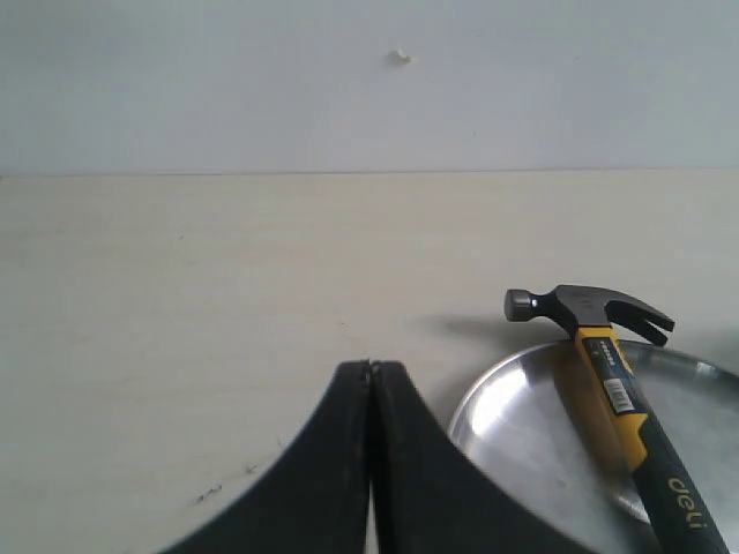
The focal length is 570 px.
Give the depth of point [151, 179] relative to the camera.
22.5 inches
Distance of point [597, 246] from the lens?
20.6 inches
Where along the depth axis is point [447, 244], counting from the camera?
20.2 inches
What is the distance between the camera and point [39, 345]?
15.3 inches
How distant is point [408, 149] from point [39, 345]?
14.9 inches
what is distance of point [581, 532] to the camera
12.0 inches
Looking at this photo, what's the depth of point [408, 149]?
23.6 inches
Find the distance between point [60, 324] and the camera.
16.0 inches
